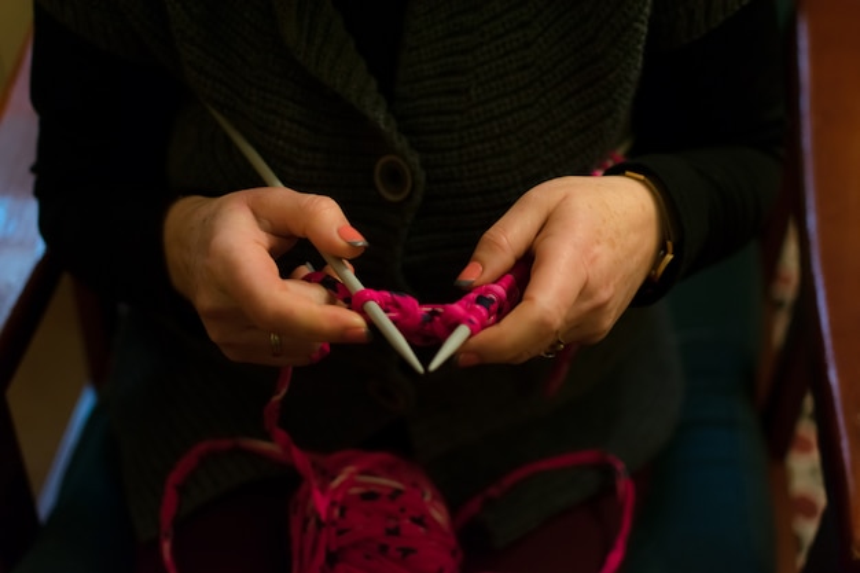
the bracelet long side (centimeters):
6.7
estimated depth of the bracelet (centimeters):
99.1
